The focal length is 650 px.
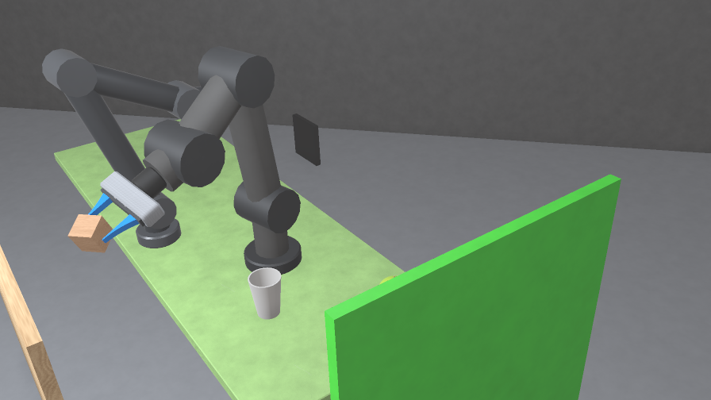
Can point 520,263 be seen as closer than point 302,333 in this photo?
Yes

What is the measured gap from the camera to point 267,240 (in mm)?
1562

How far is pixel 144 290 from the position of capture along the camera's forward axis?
2.805 m

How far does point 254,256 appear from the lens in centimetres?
159.7

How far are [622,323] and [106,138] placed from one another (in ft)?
6.589

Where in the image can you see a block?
(90, 232)

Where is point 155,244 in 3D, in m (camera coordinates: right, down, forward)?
(-0.523, 0.117, 1.695)

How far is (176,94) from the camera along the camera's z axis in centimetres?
159.5

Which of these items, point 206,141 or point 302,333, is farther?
point 302,333

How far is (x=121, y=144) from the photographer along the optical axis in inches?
60.99

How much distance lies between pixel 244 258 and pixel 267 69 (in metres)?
0.498

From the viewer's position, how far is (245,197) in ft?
5.016

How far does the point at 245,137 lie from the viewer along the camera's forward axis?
1405 mm

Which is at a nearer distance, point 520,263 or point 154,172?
point 520,263

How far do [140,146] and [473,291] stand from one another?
5.520 feet

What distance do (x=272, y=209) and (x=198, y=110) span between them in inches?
12.26

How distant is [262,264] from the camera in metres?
1.568

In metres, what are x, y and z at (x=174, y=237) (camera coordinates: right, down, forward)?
(-0.478, 0.100, 1.719)

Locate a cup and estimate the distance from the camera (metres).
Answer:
[266,294], 1.400 metres
